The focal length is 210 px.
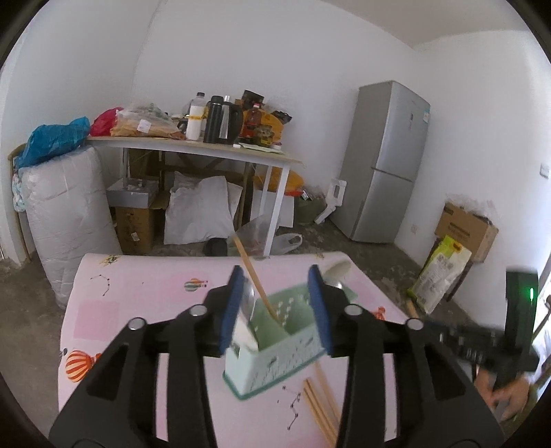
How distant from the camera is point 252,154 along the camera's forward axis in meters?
0.845

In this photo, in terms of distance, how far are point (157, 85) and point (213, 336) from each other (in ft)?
8.048

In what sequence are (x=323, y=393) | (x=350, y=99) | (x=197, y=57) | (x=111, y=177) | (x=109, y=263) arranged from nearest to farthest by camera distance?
(x=323, y=393)
(x=109, y=263)
(x=111, y=177)
(x=197, y=57)
(x=350, y=99)

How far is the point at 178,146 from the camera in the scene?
31.98 inches

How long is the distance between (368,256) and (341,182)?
2.793 ft

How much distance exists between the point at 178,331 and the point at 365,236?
2151 mm

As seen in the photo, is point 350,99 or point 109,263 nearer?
point 109,263

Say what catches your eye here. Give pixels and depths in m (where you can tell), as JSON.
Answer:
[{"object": "white ladle", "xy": [335, 268], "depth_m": 0.263}, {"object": "mint-green utensil caddy", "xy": [275, 358], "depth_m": 0.196}, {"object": "single chopstick", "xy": [255, 278]}, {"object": "metal spoon", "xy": [249, 303]}, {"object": "pink table", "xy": [137, 310], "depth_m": 0.298}]

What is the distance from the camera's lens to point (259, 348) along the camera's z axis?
169 mm

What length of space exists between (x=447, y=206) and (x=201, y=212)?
188.4cm

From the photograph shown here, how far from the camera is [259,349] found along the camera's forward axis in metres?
0.167

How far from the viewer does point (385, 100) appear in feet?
5.076

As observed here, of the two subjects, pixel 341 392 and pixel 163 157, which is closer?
pixel 341 392

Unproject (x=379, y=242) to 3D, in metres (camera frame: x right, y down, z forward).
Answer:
(1.103, 0.256, 2.080)

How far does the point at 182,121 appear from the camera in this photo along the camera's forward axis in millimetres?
975

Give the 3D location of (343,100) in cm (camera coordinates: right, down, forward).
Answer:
(74.5, -131.7, 200.3)

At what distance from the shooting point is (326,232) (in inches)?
83.17

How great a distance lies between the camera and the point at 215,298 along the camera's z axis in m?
0.088
